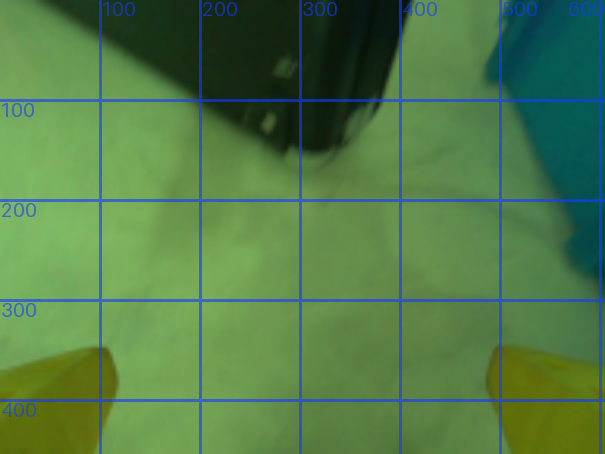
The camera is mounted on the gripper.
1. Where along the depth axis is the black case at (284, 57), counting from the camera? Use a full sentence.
The estimated depth of the black case at (284, 57) from the camera is 13 cm.
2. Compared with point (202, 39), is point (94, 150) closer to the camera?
no
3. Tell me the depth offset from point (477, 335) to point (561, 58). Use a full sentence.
From the viewpoint, point (561, 58) is farther than point (477, 335) by approximately 4 cm.
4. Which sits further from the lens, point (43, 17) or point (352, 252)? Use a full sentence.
In terms of distance to the camera, between point (352, 252) and point (43, 17) the larger belongs to point (43, 17).
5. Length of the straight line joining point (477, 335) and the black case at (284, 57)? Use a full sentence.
Point (477, 335) and the black case at (284, 57) sit about 13 cm from each other.
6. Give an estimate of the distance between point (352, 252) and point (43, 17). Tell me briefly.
The distance separating point (352, 252) and point (43, 17) is roughly 26 cm.
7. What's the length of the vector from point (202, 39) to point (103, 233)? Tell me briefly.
From point (202, 39) to point (103, 233) it is 9 cm.
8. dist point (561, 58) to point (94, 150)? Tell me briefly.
distance from point (561, 58) to point (94, 150) is roughly 23 cm
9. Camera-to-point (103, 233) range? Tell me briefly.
Along the camera's viewing axis, point (103, 233) is 16 cm out.
